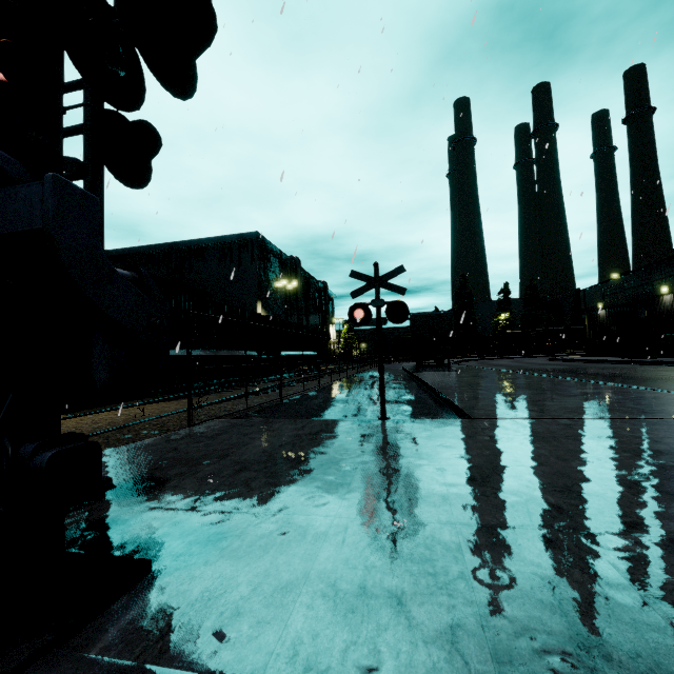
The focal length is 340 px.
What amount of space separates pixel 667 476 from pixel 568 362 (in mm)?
34897

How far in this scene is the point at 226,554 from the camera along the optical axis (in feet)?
6.57

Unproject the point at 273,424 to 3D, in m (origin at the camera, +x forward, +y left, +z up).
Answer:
(5.93, 1.12, -1.55)

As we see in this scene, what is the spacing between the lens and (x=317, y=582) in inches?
67.6

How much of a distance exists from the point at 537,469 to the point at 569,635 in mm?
2122

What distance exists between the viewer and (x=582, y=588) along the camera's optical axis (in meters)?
1.60

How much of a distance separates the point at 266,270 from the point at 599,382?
3785cm

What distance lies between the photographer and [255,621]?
58.1 inches

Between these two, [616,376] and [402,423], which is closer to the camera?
[402,423]

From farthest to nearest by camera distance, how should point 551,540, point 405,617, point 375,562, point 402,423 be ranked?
point 402,423
point 551,540
point 375,562
point 405,617

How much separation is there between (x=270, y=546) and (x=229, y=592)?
0.42 metres

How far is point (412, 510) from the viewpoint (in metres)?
2.47

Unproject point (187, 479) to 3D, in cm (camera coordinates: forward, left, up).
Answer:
(331, 147, -140)

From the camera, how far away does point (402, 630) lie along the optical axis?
1.40 m

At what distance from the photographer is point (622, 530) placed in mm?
2092

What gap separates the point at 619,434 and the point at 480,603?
13.5 ft

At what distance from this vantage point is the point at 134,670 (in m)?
1.24

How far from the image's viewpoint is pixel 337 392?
12.5 metres

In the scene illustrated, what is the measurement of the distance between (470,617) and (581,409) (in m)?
6.16

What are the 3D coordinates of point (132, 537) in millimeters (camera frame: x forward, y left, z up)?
(2242, 1363, -1335)

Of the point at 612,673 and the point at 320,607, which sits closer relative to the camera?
the point at 612,673

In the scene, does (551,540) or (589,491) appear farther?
(589,491)

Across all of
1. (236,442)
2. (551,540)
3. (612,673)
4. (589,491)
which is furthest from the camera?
(236,442)
